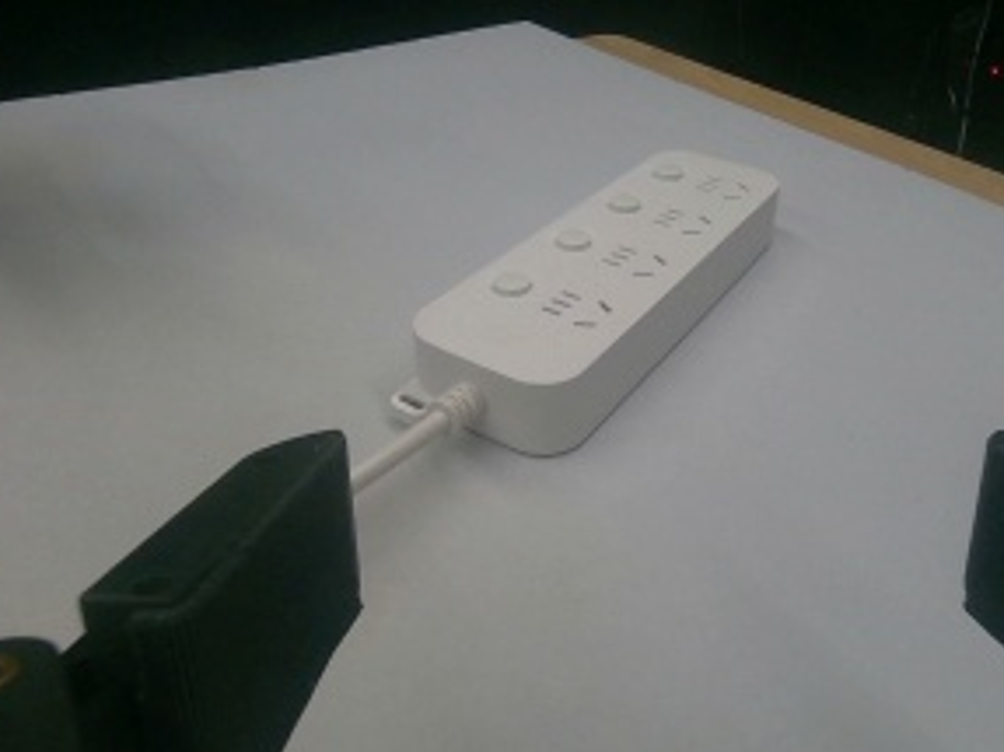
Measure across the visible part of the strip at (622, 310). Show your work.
True size: about 7.4 cm
Edges: (543, 232), (667, 355)
Size in pixels = sqrt((667 - 543)^2 + (355 - 232)^2) = 175 px
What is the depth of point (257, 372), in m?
0.290
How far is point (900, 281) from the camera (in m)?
0.362
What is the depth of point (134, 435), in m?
0.261
